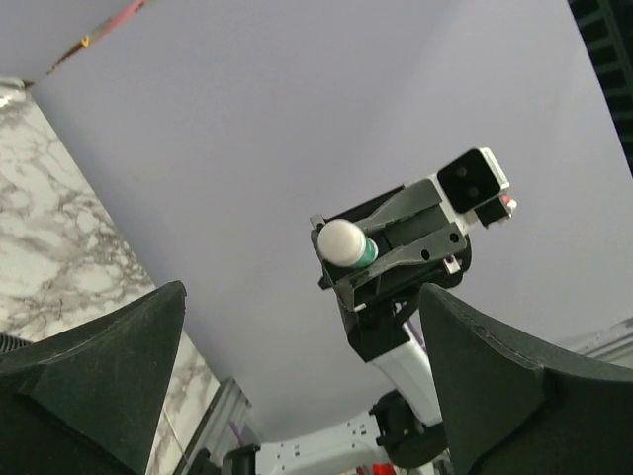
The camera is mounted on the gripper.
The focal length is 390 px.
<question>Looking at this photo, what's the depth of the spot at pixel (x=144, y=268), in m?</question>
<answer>0.834</answer>
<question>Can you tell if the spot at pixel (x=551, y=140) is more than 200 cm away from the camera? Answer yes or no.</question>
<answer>no</answer>
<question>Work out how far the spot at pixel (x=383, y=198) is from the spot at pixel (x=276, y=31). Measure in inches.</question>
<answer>22.5</answer>
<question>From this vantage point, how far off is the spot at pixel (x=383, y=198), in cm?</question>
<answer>29.6</answer>
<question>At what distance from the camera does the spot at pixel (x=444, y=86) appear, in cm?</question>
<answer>71.3</answer>
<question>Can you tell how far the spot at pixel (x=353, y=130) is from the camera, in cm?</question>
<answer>75.0</answer>
